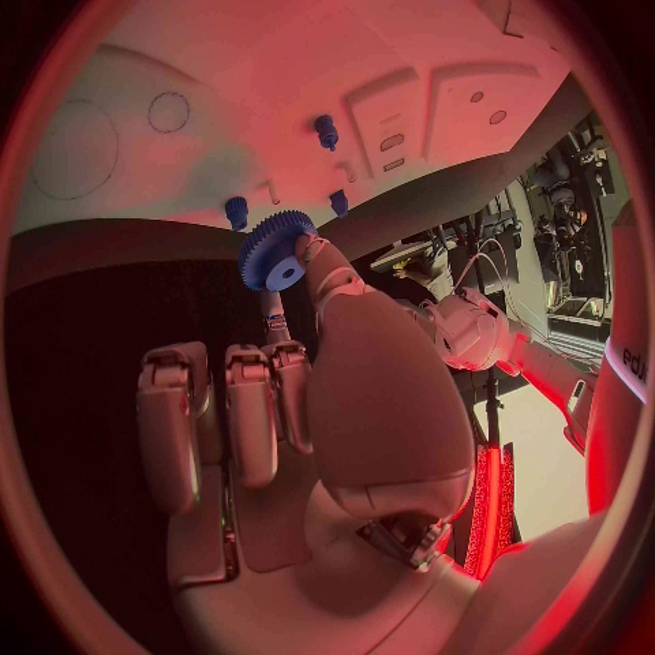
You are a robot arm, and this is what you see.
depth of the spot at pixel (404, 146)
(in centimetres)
Roughly 13.2 cm.
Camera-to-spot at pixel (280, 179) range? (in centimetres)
The camera is 14.7 cm from the spot at pixel (280, 179).
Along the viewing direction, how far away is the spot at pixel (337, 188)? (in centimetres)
19.6 cm.
